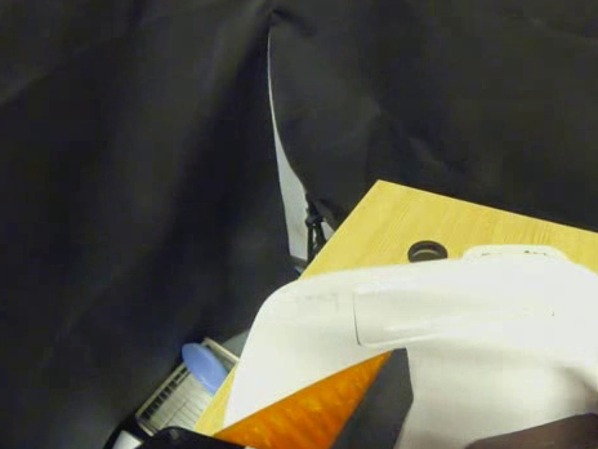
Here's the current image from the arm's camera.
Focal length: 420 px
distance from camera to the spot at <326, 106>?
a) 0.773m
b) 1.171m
a
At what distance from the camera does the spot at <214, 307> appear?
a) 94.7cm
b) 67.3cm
a
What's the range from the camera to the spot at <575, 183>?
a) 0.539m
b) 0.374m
a
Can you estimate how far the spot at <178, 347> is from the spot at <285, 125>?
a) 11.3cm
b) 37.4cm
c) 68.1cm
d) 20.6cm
c
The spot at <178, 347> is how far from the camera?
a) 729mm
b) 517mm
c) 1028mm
c
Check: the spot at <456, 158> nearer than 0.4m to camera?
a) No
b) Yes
a
